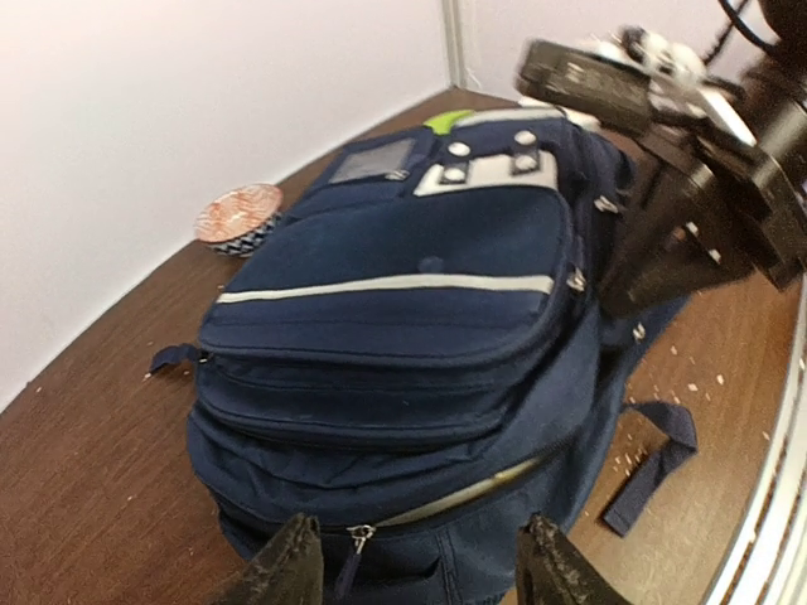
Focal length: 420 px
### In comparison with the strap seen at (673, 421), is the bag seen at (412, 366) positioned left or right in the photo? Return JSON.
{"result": "left"}

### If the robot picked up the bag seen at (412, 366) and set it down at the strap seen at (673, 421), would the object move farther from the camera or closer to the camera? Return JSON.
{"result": "farther"}

